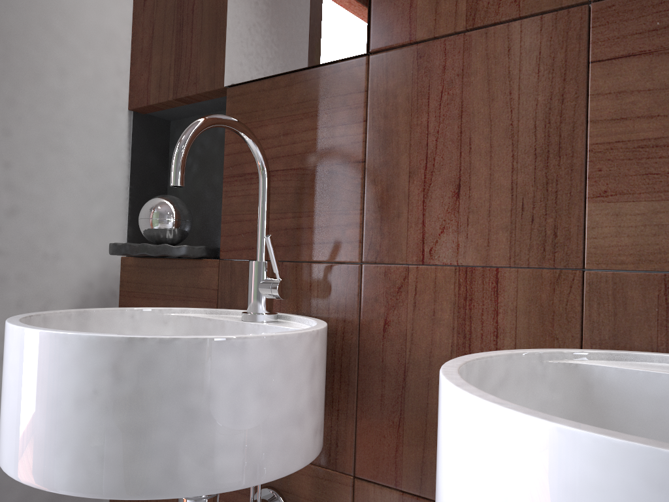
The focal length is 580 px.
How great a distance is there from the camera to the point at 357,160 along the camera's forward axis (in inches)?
34.8

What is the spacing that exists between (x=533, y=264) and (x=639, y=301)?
4.9 inches

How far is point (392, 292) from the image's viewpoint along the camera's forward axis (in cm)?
84

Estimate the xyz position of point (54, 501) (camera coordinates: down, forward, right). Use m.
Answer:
(0.49, 1.14, -0.55)

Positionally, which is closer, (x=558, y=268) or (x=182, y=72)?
(x=558, y=268)

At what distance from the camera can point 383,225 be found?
850 millimetres

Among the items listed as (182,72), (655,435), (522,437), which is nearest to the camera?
(522,437)

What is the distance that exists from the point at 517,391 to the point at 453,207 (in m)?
0.29

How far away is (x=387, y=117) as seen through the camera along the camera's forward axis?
85cm

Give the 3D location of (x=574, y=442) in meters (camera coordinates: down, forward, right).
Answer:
(0.10, 0.29, 0.12)

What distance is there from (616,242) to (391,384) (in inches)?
14.0

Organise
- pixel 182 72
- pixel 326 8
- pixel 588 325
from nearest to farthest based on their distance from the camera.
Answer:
pixel 588 325 < pixel 326 8 < pixel 182 72

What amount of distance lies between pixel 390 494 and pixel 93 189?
837 mm

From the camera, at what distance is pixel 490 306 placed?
75cm

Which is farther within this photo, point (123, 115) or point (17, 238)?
point (123, 115)

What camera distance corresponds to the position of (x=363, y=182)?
0.88 m

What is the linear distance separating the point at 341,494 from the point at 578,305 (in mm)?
451

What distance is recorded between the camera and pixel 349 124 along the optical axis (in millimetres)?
896

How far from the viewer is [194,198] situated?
4.24 feet

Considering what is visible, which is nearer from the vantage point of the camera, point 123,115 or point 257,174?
point 257,174

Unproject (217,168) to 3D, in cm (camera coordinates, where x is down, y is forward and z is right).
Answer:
(-18, 125, -25)

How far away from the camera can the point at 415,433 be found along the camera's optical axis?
2.63 ft

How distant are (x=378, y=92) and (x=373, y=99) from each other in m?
0.01
